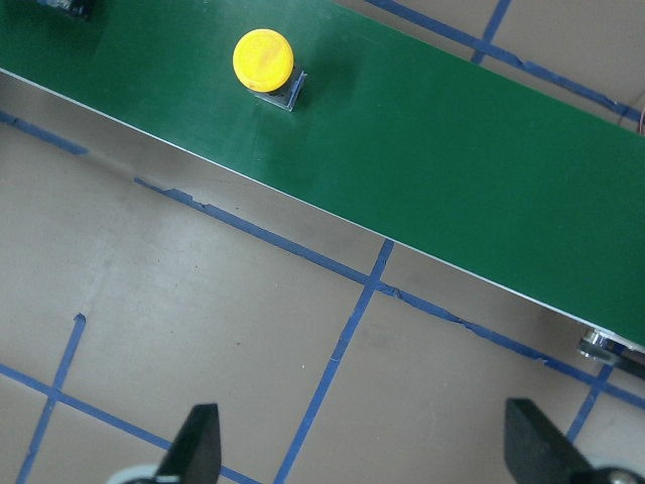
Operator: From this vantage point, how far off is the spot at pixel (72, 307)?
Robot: 47.3 centimetres or so.
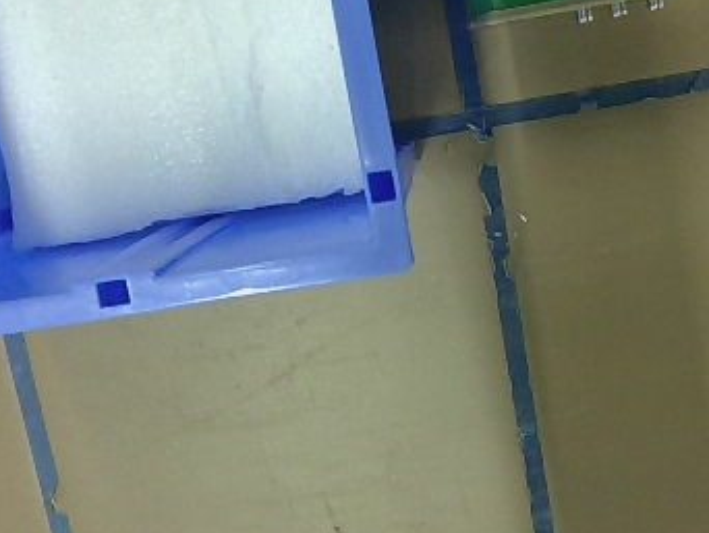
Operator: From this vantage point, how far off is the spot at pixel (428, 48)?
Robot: 44.6 centimetres or so.
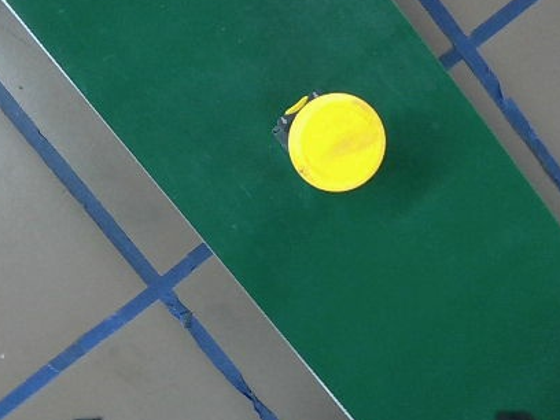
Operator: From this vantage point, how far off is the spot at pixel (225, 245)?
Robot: 32.6 centimetres or so.
